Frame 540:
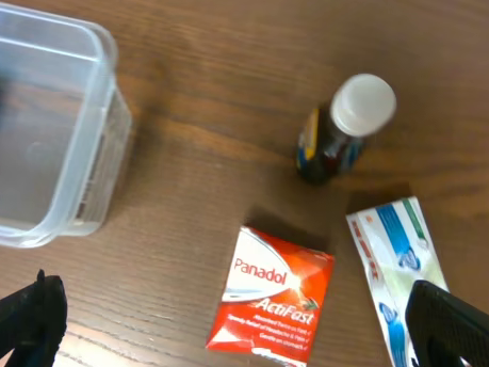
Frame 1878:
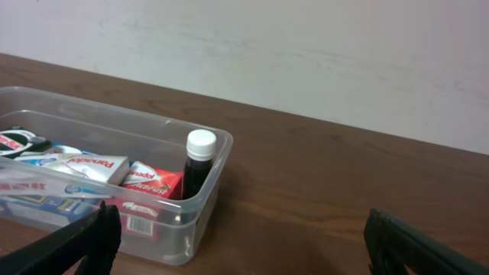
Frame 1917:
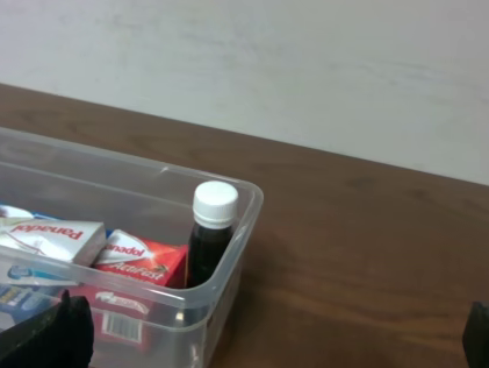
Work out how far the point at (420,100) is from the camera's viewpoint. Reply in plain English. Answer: Close to 54.1 cm.
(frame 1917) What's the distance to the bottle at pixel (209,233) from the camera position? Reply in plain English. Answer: It's roughly 25.7 cm from the lens.
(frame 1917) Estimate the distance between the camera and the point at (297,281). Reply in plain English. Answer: About 35.1 cm from the camera.
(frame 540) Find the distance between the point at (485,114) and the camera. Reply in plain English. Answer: It's 31.7 cm away.
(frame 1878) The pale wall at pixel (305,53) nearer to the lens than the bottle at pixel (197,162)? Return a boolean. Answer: False
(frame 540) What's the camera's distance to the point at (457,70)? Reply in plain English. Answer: Roughly 32.4 cm.
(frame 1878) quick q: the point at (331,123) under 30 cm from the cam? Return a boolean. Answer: False
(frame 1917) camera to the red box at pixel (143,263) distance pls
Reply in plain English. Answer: Estimated at 30.5 cm.
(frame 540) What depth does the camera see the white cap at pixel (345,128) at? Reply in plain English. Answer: Estimated at 19.6 cm.
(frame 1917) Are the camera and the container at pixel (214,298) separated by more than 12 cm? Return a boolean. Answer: True
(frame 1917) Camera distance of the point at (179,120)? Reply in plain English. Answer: It's 68.2 cm away.
